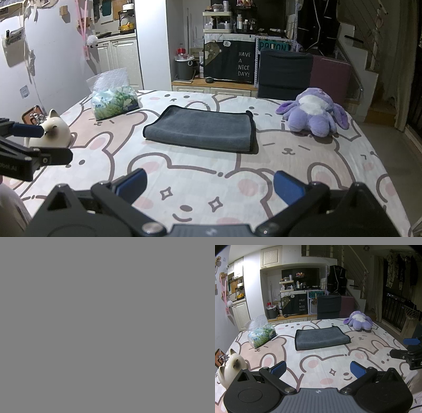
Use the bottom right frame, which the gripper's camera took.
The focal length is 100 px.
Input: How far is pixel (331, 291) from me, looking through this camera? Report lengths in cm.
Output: About 196.2 cm
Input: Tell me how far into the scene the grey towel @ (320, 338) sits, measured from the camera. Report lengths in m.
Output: About 0.535 m
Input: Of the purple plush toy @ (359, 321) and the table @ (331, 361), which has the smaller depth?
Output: The table
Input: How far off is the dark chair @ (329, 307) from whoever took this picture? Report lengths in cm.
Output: About 134.6 cm
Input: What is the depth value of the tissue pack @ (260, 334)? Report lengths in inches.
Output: About 18.6 in
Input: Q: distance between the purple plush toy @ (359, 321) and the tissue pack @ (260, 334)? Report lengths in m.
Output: About 0.641 m
